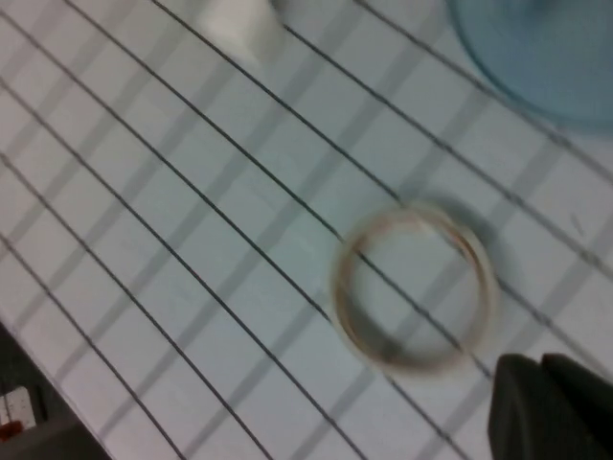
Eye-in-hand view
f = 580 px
- Tell me the distance from the camera to the surface at (74, 138).
- 0.417m.
- Give me the range from the camera to the surface at (194, 102).
- 0.399m.
- What's the distance between the surface at (530, 136) and the surface at (351, 219)?
- 0.114m.
- So how far away from us is the surface at (530, 136) in this picture?
- 0.342m.
- Distance of the surface at (74, 138) relative to the surface at (87, 391)?
- 0.177m.
- What is the true 3D distance from the surface at (194, 102) to the surface at (470, 356)?
- 0.243m.
